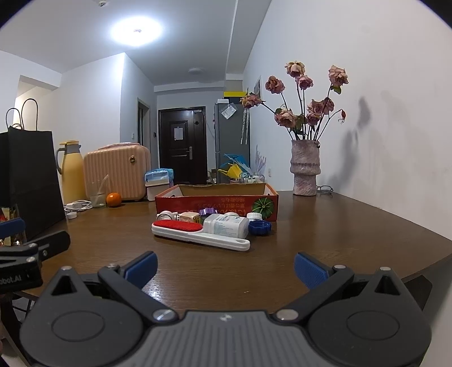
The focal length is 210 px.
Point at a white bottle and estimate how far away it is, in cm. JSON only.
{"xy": [220, 224], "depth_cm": 41.4}
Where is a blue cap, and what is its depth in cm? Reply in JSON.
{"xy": [258, 227], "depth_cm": 44.5}
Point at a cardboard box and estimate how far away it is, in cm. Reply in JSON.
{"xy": [242, 199], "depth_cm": 52.5}
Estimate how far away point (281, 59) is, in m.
1.465
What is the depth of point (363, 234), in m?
0.415
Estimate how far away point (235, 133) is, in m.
3.284
